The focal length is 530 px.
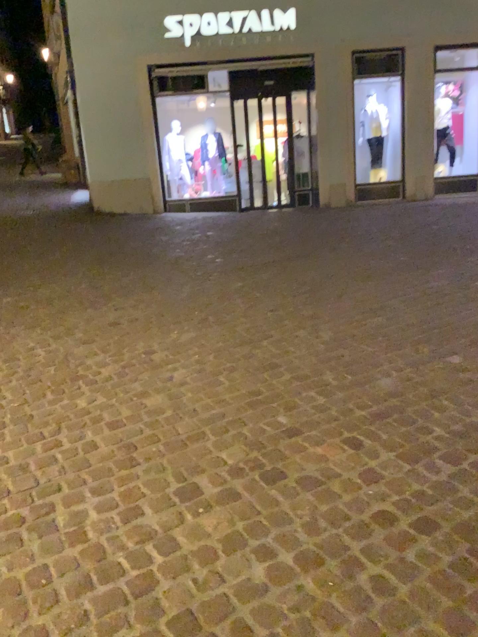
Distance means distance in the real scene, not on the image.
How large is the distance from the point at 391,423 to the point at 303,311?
5.43 feet

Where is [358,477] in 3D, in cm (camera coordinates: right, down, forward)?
(48, 66, 210)

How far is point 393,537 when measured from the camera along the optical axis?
180cm

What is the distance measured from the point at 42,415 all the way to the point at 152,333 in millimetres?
1144

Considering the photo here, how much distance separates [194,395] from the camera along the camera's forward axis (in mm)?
2791

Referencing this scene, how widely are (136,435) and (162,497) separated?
477mm

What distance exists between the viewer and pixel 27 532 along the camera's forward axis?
187 cm

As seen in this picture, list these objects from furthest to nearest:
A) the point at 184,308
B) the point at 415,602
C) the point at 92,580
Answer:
the point at 184,308 > the point at 92,580 > the point at 415,602

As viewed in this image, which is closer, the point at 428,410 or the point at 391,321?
the point at 428,410

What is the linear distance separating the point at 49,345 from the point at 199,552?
219 cm

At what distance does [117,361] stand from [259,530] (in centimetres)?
168

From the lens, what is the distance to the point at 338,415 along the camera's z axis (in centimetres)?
258

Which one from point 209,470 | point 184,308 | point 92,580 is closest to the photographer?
point 92,580

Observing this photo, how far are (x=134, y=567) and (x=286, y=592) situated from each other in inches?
19.4

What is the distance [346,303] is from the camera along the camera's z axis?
420 centimetres

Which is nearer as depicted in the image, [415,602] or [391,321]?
[415,602]

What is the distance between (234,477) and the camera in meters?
2.13

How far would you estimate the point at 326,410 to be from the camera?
2627 millimetres

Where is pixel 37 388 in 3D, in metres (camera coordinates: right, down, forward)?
(-1.12, 0.43, 2.95)

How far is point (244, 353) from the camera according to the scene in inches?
130

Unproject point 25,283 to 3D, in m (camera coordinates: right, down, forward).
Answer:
(-2.01, -0.26, 4.98)

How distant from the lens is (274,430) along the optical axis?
8.07ft
